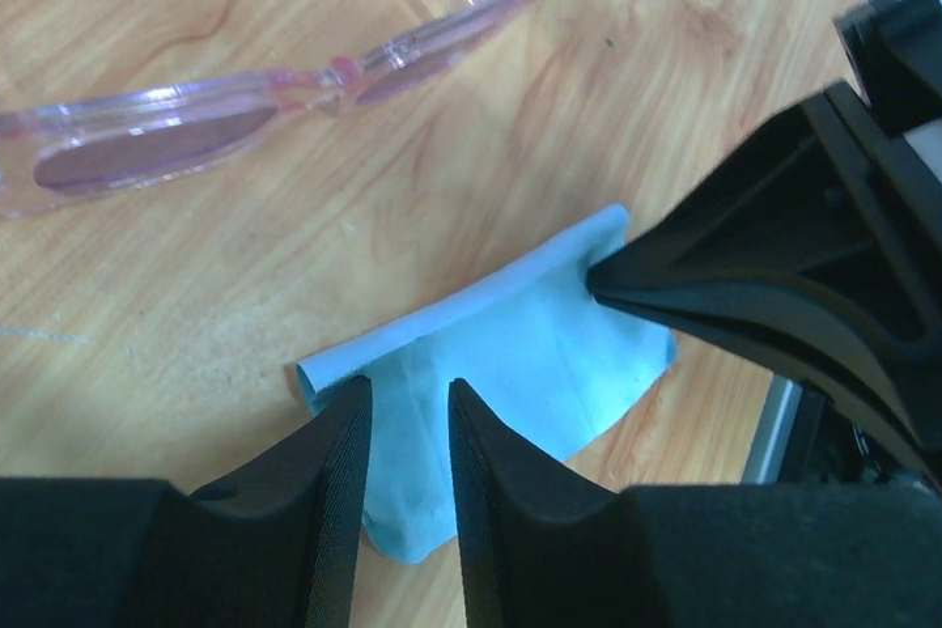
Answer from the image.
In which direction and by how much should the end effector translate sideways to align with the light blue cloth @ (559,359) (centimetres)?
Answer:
right 5.0 cm
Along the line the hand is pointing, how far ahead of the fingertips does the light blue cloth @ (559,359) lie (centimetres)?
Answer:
2.9 cm
